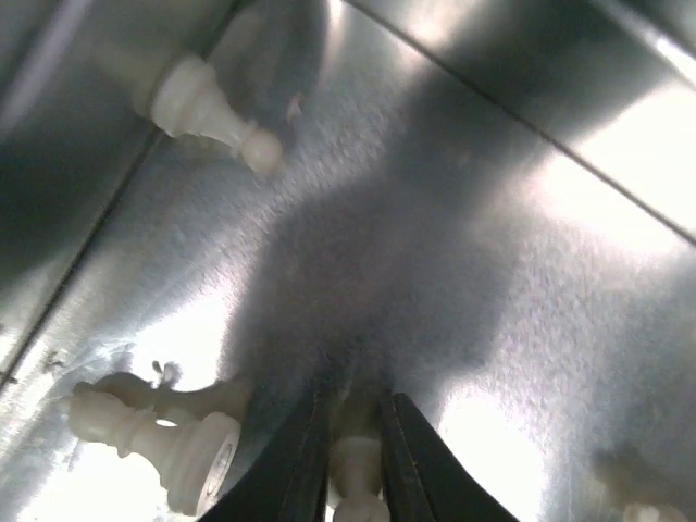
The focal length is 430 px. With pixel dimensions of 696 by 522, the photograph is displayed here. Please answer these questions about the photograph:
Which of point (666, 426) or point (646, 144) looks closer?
point (646, 144)

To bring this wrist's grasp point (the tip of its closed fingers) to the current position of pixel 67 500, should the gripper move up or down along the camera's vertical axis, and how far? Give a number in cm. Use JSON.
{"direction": "down", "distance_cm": 1.9}

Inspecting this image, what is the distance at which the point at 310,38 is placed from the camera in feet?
0.307

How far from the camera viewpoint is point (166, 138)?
0.092m

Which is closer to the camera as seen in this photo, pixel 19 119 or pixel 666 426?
pixel 19 119

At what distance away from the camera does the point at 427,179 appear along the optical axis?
0.322ft

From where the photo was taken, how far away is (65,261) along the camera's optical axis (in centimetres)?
9.0

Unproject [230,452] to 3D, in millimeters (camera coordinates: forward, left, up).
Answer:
(92, 27, -41)

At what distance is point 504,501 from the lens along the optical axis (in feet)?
0.344

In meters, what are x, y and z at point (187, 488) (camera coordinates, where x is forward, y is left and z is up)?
(0.081, 0.032, -0.043)

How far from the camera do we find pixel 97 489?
0.315ft

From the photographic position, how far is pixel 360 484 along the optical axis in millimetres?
83

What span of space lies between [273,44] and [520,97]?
2.14 inches

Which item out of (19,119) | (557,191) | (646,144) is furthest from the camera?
(557,191)

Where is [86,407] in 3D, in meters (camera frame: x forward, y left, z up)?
(0.091, 0.058, -0.031)

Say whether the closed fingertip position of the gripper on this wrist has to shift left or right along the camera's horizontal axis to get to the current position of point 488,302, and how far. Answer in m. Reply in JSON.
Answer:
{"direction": "right", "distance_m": 0.032}

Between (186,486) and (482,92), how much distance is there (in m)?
0.103

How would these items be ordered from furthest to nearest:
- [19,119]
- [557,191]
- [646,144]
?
[557,191] → [646,144] → [19,119]

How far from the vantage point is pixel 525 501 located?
0.105 meters

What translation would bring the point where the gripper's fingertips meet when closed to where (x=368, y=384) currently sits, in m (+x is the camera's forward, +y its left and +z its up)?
(0.005, -0.003, 0.007)

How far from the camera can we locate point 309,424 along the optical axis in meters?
0.077

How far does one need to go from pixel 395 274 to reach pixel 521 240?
31mm

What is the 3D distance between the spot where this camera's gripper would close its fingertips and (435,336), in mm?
27

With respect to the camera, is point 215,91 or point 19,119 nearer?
point 19,119

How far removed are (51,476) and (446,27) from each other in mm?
129

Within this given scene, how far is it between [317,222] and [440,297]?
34mm
